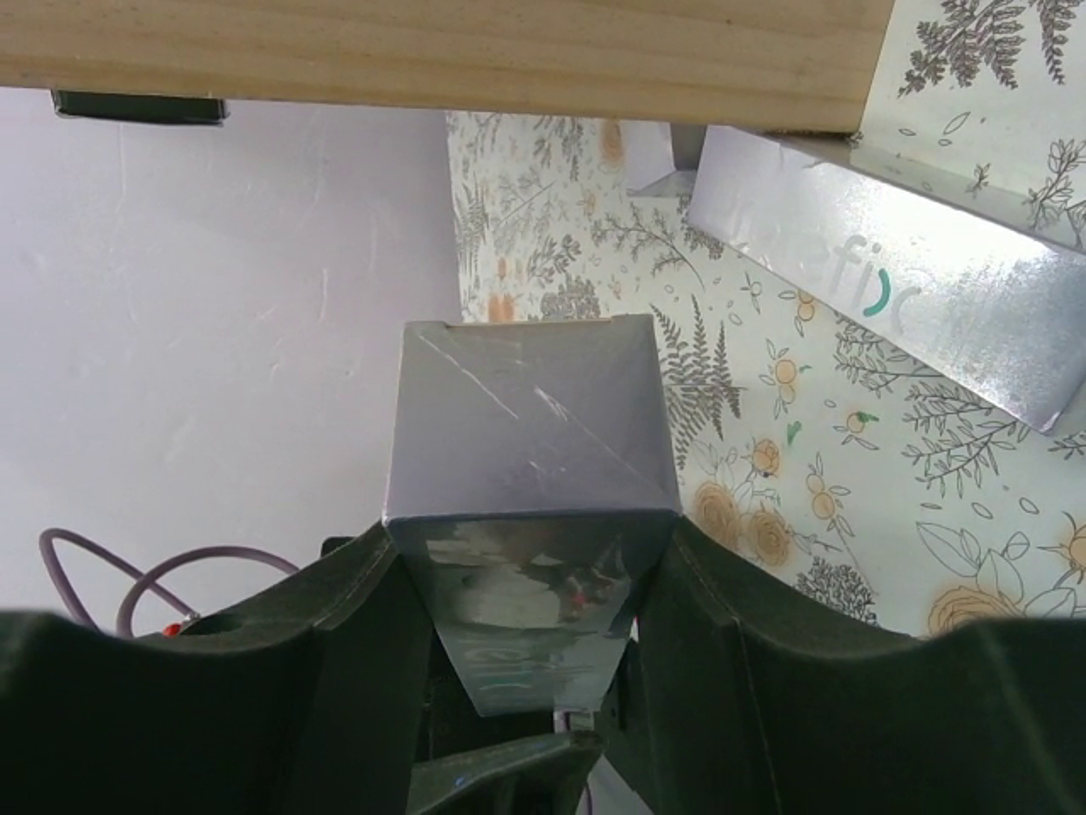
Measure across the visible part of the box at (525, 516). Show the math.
True size ≈ 4.4 cm
Endpoints: (384, 521), (679, 511)
Size in the image = √((679 - 384)² + (521 - 511)²) = 295 px
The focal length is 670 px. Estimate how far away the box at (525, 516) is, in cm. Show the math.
Distance from the camera = focal length × true size / size in the image = 670 × 4.4 / 295 = 10.0 cm
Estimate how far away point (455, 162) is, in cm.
71.8
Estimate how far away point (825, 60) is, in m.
0.23
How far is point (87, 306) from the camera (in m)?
0.68
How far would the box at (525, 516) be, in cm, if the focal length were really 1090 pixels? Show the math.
Distance from the camera = focal length × true size / size in the image = 1090 × 4.4 / 295 = 16.3 cm
